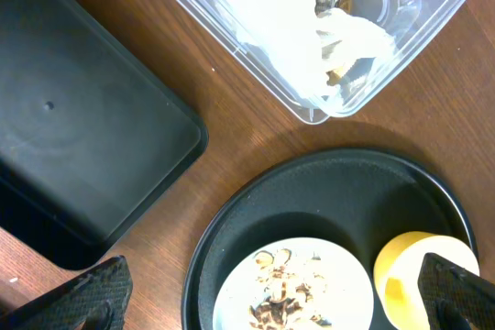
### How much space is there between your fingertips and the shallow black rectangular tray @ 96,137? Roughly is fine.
27 cm

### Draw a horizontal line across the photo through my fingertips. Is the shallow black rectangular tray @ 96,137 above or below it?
above

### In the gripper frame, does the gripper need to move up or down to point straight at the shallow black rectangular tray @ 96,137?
down

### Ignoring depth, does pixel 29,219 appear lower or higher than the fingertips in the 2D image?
higher

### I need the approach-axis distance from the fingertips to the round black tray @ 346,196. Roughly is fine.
23 cm

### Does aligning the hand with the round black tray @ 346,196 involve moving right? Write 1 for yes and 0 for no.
1

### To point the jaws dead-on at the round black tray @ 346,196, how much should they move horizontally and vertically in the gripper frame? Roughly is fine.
right: 8 cm and down: 11 cm

